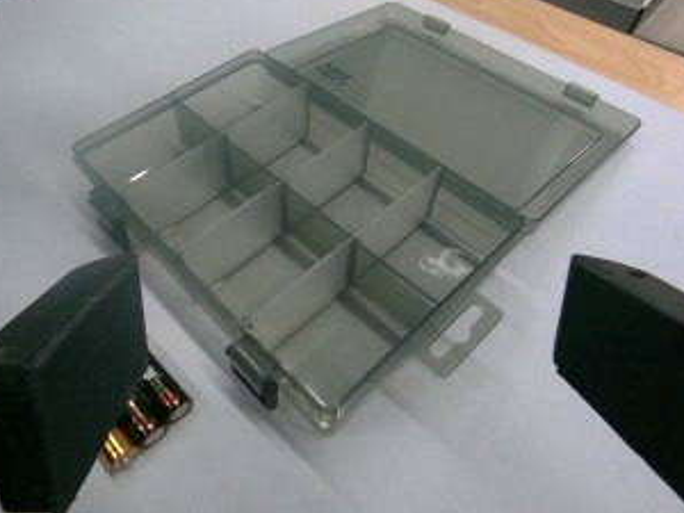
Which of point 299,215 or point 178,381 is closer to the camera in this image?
point 178,381

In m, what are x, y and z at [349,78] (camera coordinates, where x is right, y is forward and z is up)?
(0.005, 0.354, 0.126)

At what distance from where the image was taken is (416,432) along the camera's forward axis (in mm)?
218

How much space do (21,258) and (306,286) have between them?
0.168m

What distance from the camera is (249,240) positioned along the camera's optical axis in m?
0.252

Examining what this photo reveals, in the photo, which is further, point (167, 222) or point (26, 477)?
point (167, 222)

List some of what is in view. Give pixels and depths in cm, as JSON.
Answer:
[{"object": "batteries", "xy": [144, 425], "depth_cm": 20.0}, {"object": "box", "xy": [299, 224], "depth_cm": 25.6}]

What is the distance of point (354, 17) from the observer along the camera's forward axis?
0.401 metres

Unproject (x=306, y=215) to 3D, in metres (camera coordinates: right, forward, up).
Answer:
(-0.018, 0.244, 0.020)

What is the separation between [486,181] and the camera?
11.88 inches

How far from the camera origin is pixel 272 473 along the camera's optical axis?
0.205 metres

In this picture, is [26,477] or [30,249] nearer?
[26,477]

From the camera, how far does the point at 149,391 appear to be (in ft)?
0.682

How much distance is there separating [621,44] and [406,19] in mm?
181

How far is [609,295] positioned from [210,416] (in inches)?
7.04

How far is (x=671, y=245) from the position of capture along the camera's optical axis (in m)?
0.282

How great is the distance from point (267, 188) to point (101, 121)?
6.54 inches

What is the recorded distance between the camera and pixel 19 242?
0.266 meters
